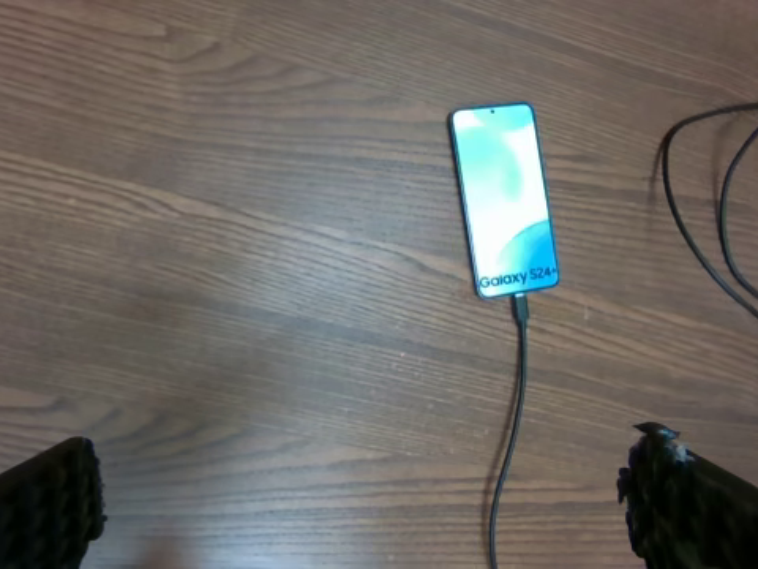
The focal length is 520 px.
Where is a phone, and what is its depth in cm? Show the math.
Location: (496, 149)
Endpoints: (490, 107), (520, 293)
Size in the image = √((520 - 490)² + (293 - 107)²) = 188 px
Actual size ≈ 15.5 cm
Distance = focal length × actual size / size in the image = 520 × 15.5 / 188 = 42.9 cm
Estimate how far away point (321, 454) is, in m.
0.400
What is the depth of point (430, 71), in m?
0.422
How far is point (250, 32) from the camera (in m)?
0.394
